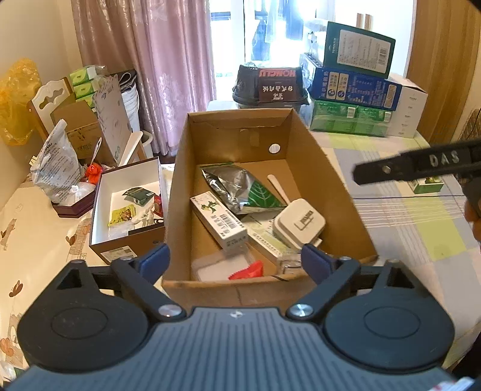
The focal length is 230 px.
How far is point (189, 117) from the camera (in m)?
0.408
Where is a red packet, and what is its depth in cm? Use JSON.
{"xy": [248, 271], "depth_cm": 27.3}
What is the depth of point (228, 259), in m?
0.320
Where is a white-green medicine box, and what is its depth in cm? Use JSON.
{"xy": [219, 223], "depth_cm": 32.0}
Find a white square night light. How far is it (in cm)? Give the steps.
Pixel: (299, 221)
Endpoints: (283, 242), (315, 209)
Span in pixels = √((315 - 283)² + (242 - 209)²) = 46 px
True span ≈ 6.6 cm
Distance from the camera = focal length × true span / span in pixels = 230 × 6.6 / 46 = 33.0 cm
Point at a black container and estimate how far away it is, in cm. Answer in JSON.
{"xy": [271, 87], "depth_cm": 51.3}
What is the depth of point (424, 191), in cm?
40.8
